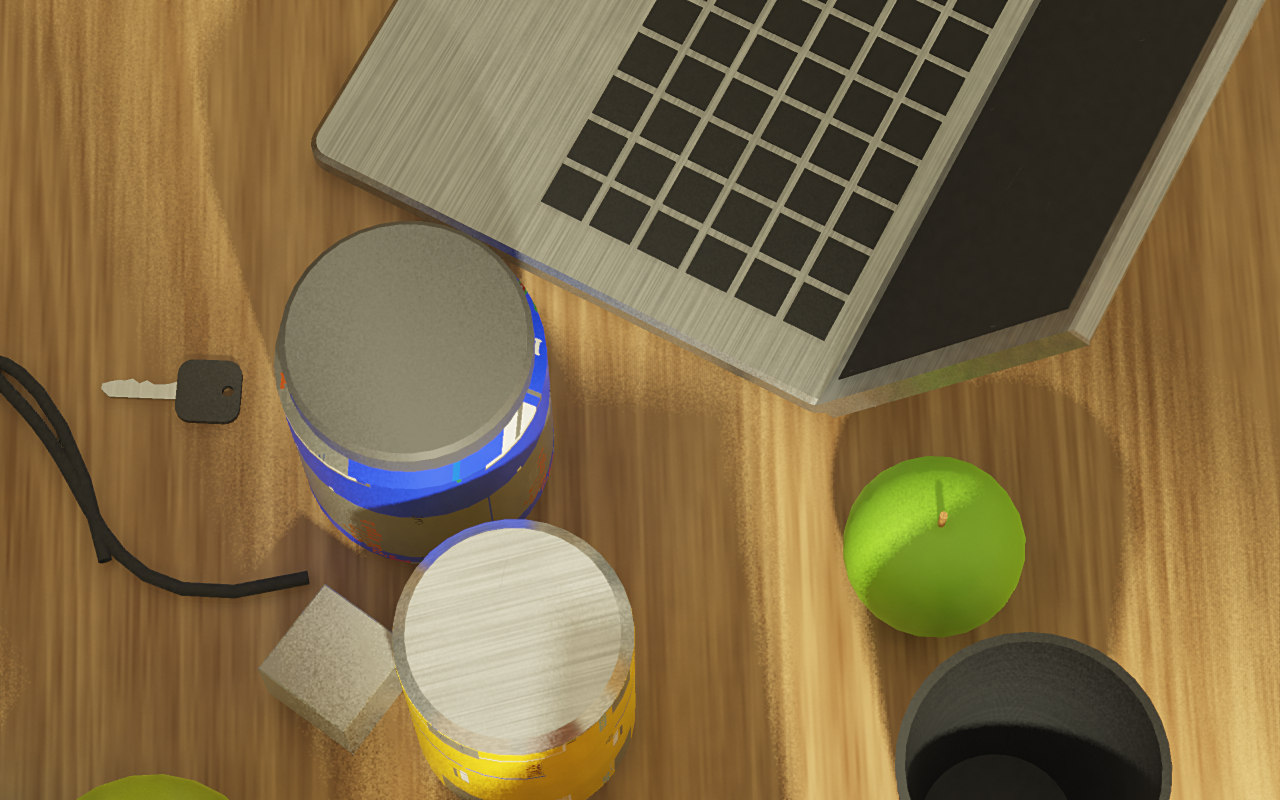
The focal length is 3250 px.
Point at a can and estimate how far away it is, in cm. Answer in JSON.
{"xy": [517, 663], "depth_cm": 98.4}
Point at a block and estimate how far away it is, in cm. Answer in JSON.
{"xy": [335, 669], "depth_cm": 106.0}
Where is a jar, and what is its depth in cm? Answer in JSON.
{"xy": [415, 387], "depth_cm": 100.6}
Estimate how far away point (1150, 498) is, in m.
1.115
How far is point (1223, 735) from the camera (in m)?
1.089
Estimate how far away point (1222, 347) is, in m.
1.132
